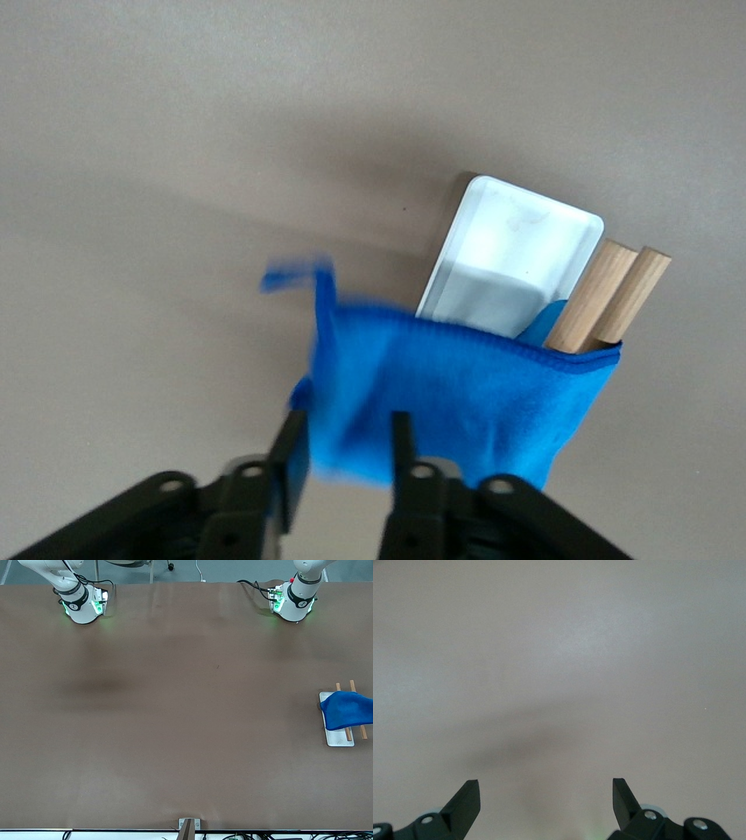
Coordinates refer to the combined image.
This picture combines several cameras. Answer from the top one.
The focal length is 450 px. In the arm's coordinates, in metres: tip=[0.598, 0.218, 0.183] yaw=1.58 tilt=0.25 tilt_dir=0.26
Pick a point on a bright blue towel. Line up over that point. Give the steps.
Bright blue towel: at (466, 398)
Going straight down, the gripper lands at: (347, 439)
Error right in the picture ~ 0.052 m
Error up in the picture ~ 0.002 m
Picture right, in the arm's axes = (cos(yaw), sin(yaw)) = (cos(1.58), sin(1.58)) = (-0.009, 1.000)
Picture up, in the arm's axes = (-sin(yaw), cos(yaw)) = (-1.000, -0.009)
Move = error right * picture right + error up * picture up = 0.052 * (-0.009, 1.000) + 0.002 * (-1.000, -0.009) = (-0.002, 0.052) m
New position = tip + move = (0.598, 0.218) + (-0.002, 0.052) = (0.596, 0.270) m
Length of the move = sqrt((-0.002)**2 + 0.052**2) = 0.052 m
Lined up before the move (within 0.02 m)? 0.052 >= 0.02, so no
